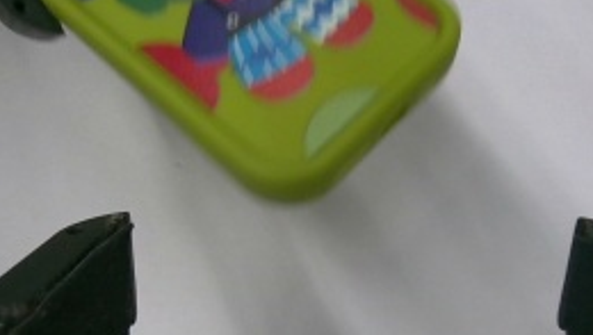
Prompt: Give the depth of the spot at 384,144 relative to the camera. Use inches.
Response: 7.9 in

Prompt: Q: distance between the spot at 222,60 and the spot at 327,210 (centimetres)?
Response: 8.5 cm

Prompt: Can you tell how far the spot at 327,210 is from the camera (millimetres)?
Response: 189 mm

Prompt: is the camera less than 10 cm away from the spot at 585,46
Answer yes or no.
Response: No

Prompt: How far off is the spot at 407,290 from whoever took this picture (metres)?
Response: 0.172 m

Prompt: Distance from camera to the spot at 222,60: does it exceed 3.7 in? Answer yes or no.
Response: Yes

